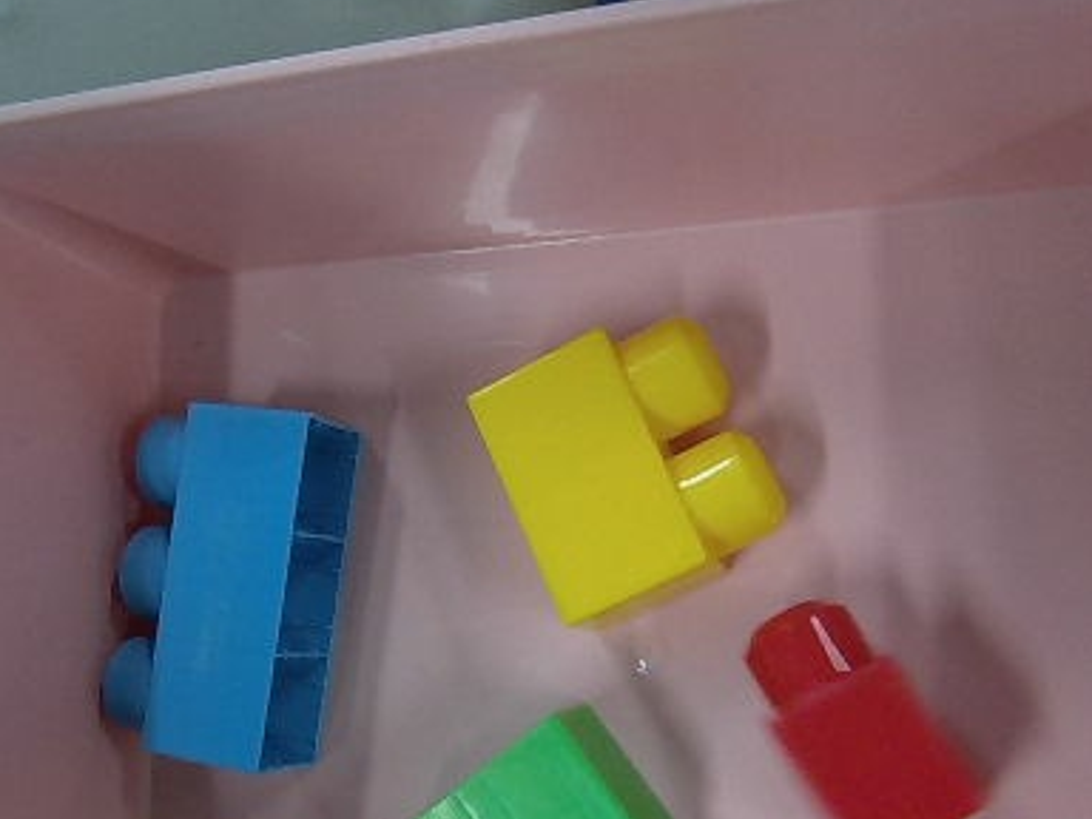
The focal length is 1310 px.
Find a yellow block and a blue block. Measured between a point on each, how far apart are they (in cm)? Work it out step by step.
Yellow block: pixel (627, 518), depth ~ 31.0 cm
Blue block: pixel (240, 578), depth ~ 34.5 cm
Gap in the image plane ~ 9.8 cm
Depth gap = 34.5 - 31.0 = 3.5 cm
Distance = sqrt(gap in the image plane**2 + depth gap**2) = sqrt(9.8**2 + 3.5**2) = 10.4 cm
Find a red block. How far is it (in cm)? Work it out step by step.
Pixel: (854, 726)
Opposite edges: (800, 768), (910, 688)
Apparent span = sqrt((910 - 800)**2 + (768 - 688)**2) = 136 px
Actual span ~ 2.9 cm
Distance from the camera = focal length * actual span / apparent span = 1310 * 2.9 / 136 = 27.9 cm
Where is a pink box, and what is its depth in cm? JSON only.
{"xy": [999, 214], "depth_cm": 31.4}
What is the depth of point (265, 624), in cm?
34.2
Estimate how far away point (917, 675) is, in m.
0.32
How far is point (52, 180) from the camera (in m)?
0.32
